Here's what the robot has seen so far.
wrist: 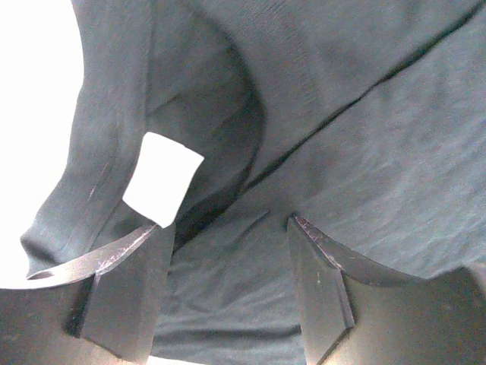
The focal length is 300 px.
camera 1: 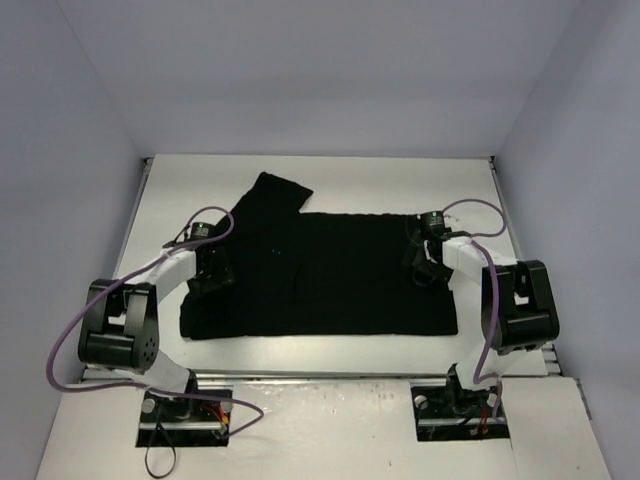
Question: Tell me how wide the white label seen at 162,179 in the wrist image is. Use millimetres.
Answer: 24 millimeters

